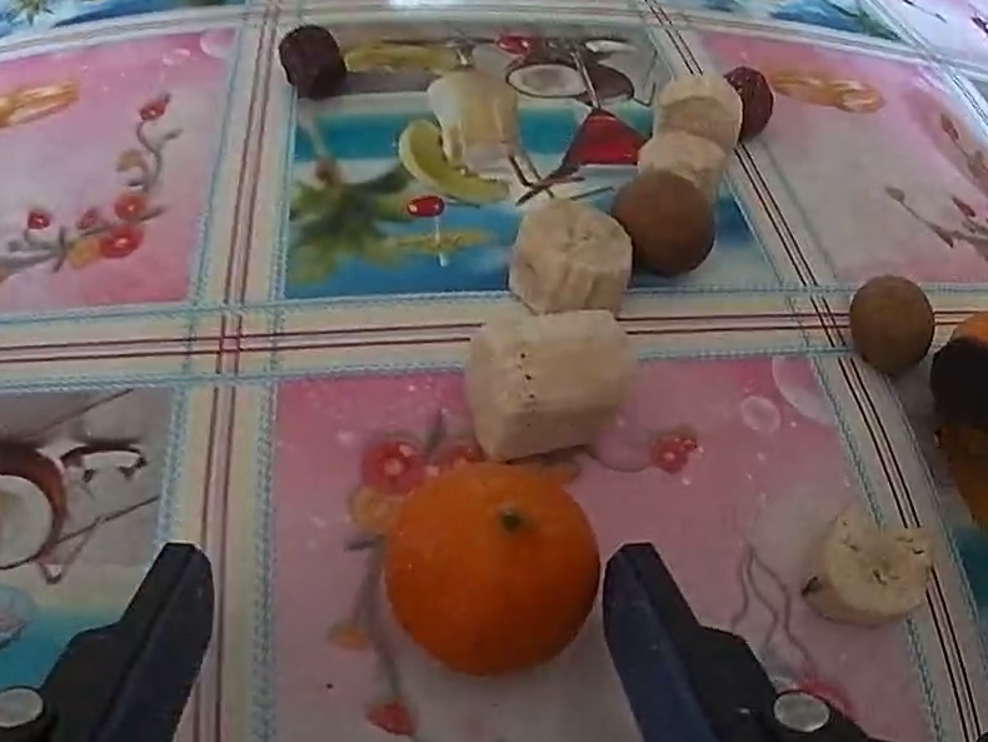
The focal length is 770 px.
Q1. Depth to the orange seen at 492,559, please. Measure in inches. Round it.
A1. 4 in

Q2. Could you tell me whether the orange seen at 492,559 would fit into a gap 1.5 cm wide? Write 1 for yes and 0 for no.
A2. 0

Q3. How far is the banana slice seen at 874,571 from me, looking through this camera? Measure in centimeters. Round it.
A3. 12 cm

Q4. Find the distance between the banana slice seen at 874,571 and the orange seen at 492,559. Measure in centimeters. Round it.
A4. 8 cm

